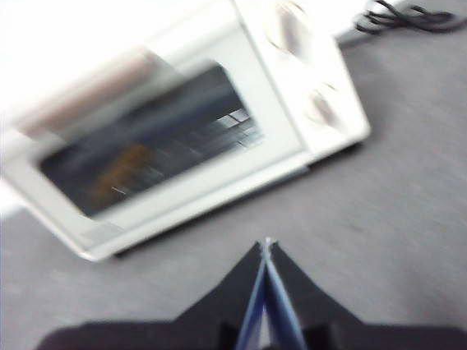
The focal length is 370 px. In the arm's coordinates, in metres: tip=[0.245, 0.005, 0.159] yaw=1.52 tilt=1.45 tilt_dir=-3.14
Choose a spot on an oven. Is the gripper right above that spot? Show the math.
Oven: at (188, 123)
Spot straight below the gripper: below the image
Offset right in the image ≈ -0.085 m
Offset up in the image ≈ 0.236 m
Image right, in the arm's axes = (cos(yaw), sin(yaw)) = (cos(1.52), sin(1.52)) = (0.051, 0.999)
Image up, in the arm's axes = (-sin(yaw), cos(yaw)) = (-0.999, 0.051)
Move = offset right · image right + offset up · image up = -0.085 · (0.051, 0.999) + 0.236 · (-0.999, 0.051) = (-0.240, -0.073) m
Target = tip + move = (0.245, 0.005) + (-0.240, -0.073) = (0.005, -0.068) m
Distance to move = √((-0.240)² + (-0.073)²) = 0.251 m
Lined up (within 0.02 m)? 0.251 ≥ 0.02, so no
